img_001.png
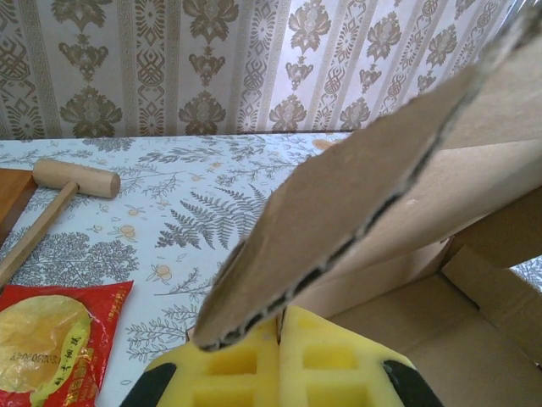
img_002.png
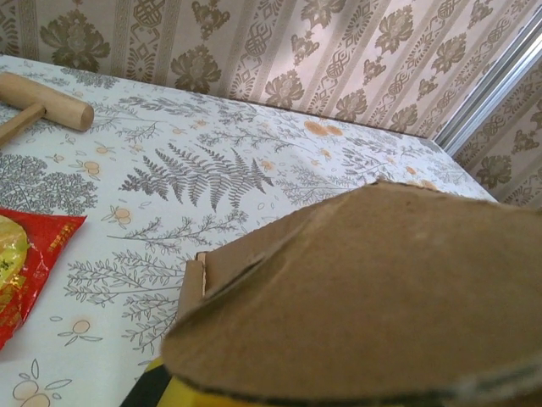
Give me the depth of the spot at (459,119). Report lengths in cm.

69.4 centimetres.

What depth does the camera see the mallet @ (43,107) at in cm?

28.7 centimetres.

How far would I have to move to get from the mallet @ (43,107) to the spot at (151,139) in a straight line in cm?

9.4 centimetres.

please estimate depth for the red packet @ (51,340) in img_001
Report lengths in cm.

20.5 centimetres.

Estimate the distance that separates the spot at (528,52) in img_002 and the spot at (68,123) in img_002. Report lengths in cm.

73.8 centimetres.

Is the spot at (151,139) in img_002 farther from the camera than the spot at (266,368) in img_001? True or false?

True.

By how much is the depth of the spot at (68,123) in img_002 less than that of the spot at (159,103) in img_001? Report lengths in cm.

14.2 centimetres.

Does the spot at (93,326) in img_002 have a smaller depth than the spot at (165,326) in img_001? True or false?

True.

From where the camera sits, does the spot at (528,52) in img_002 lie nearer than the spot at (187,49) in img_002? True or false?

False.

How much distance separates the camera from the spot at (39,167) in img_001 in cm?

31.1 centimetres.

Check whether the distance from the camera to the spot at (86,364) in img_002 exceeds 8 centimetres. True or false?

True.

